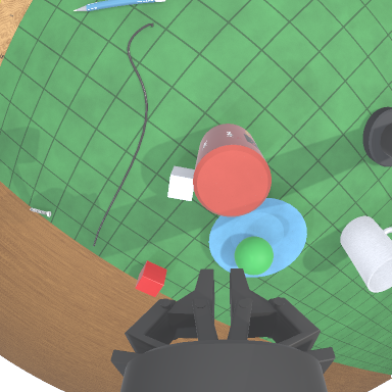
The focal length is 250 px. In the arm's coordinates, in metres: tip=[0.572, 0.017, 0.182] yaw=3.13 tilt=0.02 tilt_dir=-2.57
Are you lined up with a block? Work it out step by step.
Block: pixel (181, 184)
Where the gripper would land: (218, 187)
Error right in the picture ≈ -0.047 m
Error up in the picture ≈ -0.032 m
Picture right, in the arm's axes = (cos(yaw), sin(yaw)) = (cos(3.13), sin(3.13)) = (-1.000, 0.012)
Picture up, in the arm's axes = (-sin(yaw), cos(yaw)) = (-0.012, -1.000)
Move = error right * picture right + error up * picture up = -0.047 * (-1.000, 0.012) + (-0.032) * (-0.012, -1.000) = (0.047, 0.031) m
New position = tip + move = (0.572, 0.017) + (0.047, 0.031) = (0.619, 0.048) m
Distance to move = sqrt(0.047^2 + 0.031^2) = 0.056 m
Lined up (within 0.02 m)? 0.056 >= 0.02, so no
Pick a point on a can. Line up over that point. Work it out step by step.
Can: pixel (231, 172)
Where the gripper would land: (218, 187)
Error right in the picture ≈ 0.012 m
Error up in the picture ≈ 0.015 m
Picture right, in the arm's axes = (cos(yaw), sin(yaw)) = (cos(3.13), sin(3.13)) = (-1.000, 0.012)
Picture up, in the arm's axes = (-sin(yaw), cos(yaw)) = (-0.012, -1.000)
Move = error right * picture right + error up * picture up = 0.012 * (-1.000, 0.012) + 0.015 * (-0.012, -1.000) = (-0.012, -0.015) m
New position = tip + move = (0.572, 0.017) + (-0.012, -0.015) = (0.560, 0.002) m
Distance to move = sqrt((-0.012)^2 + (-0.015)^2) = 0.019 m
Already lined up (within 0.02 m)? 0.019 < 0.02, so yes
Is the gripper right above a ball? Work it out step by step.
Ball: pixel (253, 255)
Where the gripper would land: (218, 187)
Error right in the picture ≈ 0.048 m
Error up in the picture ≈ -0.129 m
Picture right, in the arm's axes = (cos(yaw), sin(yaw)) = (cos(3.13), sin(3.13)) = (-1.000, 0.012)
Picture up, in the arm's axes = (-sin(yaw), cos(yaw)) = (-0.012, -1.000)
Move = error right * picture right + error up * picture up = 0.048 * (-1.000, 0.012) + (-0.129) * (-0.012, -1.000) = (-0.046, 0.130) m
New position = tip + move = (0.572, 0.017) + (-0.046, 0.130) = (0.526, 0.147) m
Distance to move = sqrt((-0.046)^2 + 0.130^2) = 0.138 m
Lined up (within 0.02 m)? 0.138 >= 0.02, so no
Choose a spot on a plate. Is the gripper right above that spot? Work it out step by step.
Plate: pixel (264, 224)
Where the gripper would land: (218, 187)
Error right in the picture ≈ 0.071 m
Error up in the picture ≈ -0.114 m
Picture right, in the arm's axes = (cos(yaw), sin(yaw)) = (cos(3.13), sin(3.13)) = (-1.000, 0.012)
Picture up, in the arm's axes = (-sin(yaw), cos(yaw)) = (-0.012, -1.000)
Move = error right * picture right + error up * picture up = 0.071 * (-1.000, 0.012) + (-0.114) * (-0.012, -1.000) = (-0.070, 0.115) m
New position = tip + move = (0.572, 0.017) + (-0.070, 0.115) = (0.502, 0.132) m
Distance to move = sqrt((-0.070)^2 + 0.115^2) = 0.135 m
Lined up (within 0.02 m)? 0.135 >= 0.02, so no
